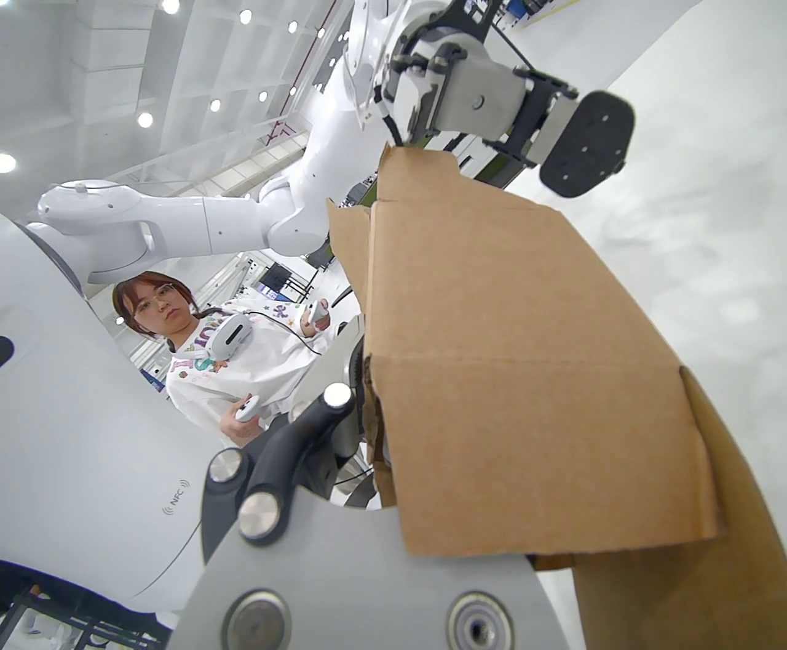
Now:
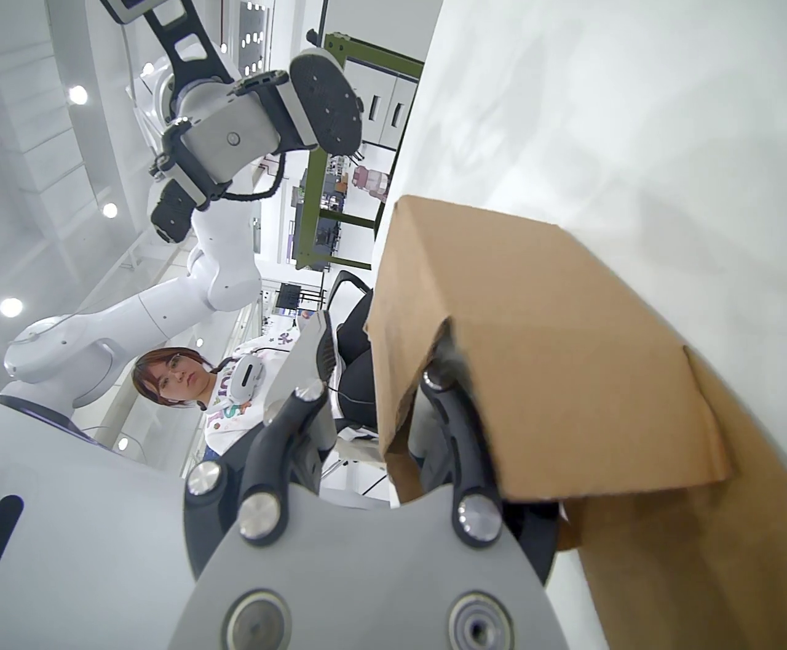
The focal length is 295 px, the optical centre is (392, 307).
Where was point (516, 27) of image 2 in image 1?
[684, 154]
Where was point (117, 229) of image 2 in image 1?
[142, 140]
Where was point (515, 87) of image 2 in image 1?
[673, 196]
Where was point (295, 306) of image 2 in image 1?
[277, 289]
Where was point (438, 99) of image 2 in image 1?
hidden
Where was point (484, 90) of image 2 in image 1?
[633, 185]
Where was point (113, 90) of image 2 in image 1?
[204, 16]
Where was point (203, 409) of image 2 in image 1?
[171, 349]
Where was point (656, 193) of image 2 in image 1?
out of view
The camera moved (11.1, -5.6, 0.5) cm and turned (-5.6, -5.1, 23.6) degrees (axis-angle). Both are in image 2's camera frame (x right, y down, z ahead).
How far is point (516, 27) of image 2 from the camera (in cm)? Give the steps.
Same point in image 1: (684, 154)
Lens distortion: too large to triangulate
Estimated depth: about 19.5 cm
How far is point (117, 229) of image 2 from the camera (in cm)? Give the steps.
Same point in image 1: (142, 140)
Lens distortion: too large to triangulate
Estimated depth: about 435.6 cm
